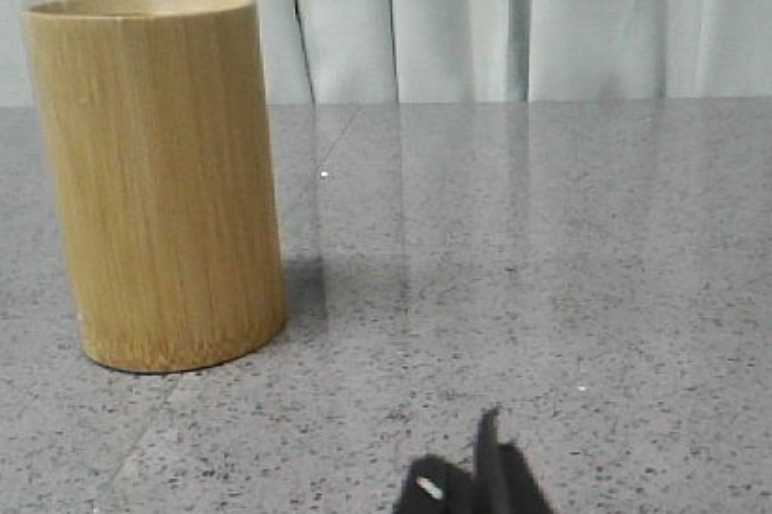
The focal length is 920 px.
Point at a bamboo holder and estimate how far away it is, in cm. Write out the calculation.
Pixel: (148, 77)
Edges: (57, 191), (270, 168)
Apparent span = √((270 − 57)² + (191 − 168)²) = 214 px
Actual span ≈ 7.5 cm
Depth = focal length × actual span ÷ apparent span = 920 × 7.5 ÷ 214 = 32.2 cm
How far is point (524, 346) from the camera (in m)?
0.358
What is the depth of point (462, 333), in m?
0.370
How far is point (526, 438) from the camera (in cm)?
29.8
